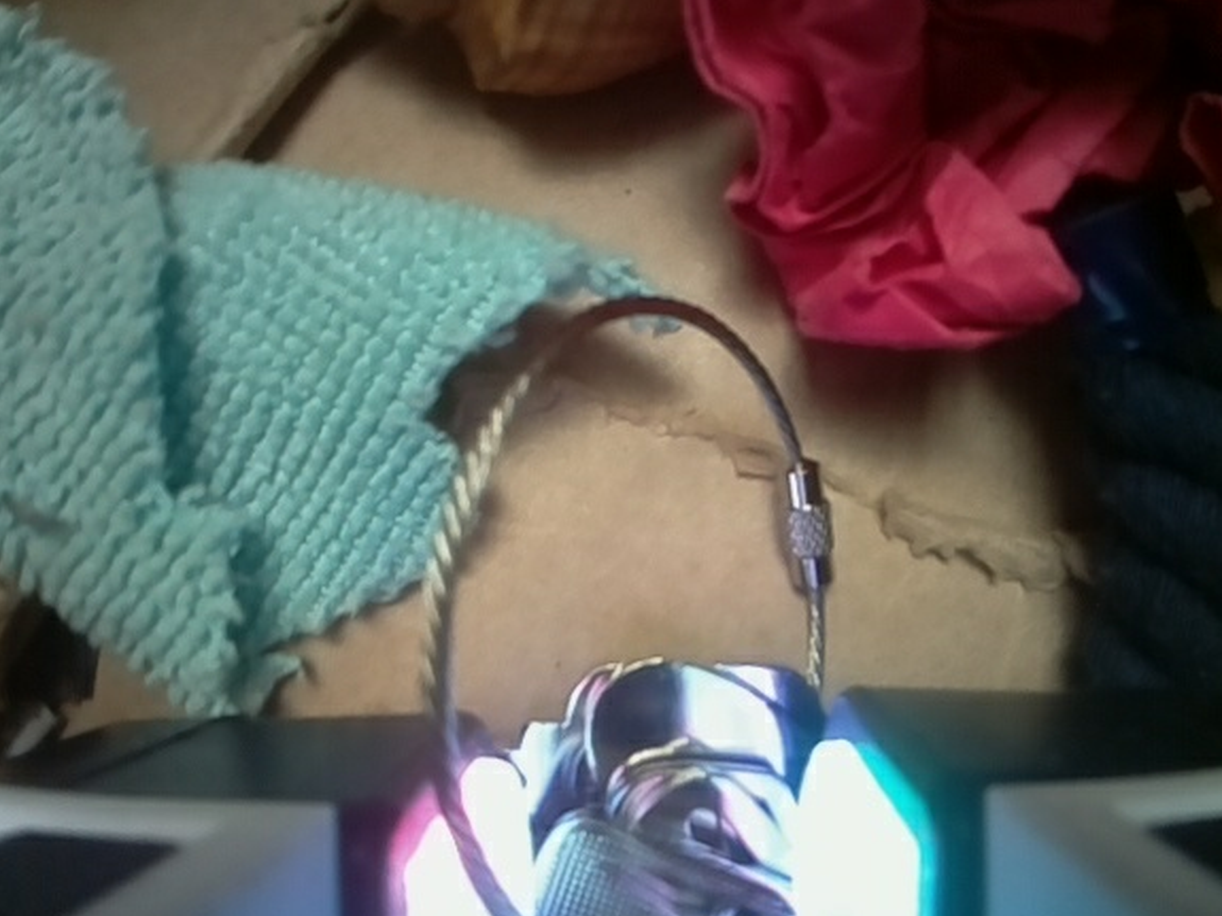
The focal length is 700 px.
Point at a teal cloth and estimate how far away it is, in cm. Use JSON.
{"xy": [222, 343], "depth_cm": 5.5}
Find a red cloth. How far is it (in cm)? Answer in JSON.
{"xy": [925, 130], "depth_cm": 5.8}
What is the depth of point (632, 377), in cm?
7.5
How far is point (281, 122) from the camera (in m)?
0.075
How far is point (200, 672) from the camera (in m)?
0.058
